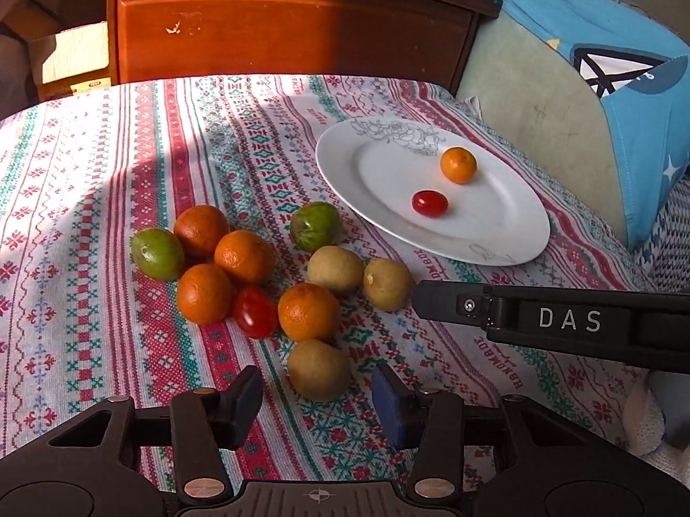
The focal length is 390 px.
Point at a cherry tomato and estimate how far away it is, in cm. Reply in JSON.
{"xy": [255, 311], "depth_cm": 18.4}
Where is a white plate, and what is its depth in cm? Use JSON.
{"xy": [503, 237], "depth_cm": 27.1}
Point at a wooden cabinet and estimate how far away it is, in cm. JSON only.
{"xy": [288, 26], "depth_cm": 36.7}
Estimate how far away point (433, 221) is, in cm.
27.4
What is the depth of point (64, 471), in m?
0.056
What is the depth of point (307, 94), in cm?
39.1
